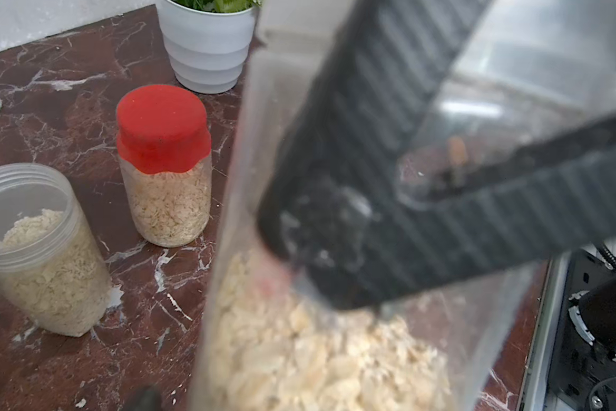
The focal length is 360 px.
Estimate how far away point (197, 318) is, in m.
0.314
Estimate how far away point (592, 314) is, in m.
0.368
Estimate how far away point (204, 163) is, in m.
0.291
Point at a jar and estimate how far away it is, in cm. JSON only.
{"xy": [164, 137], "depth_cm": 25.4}
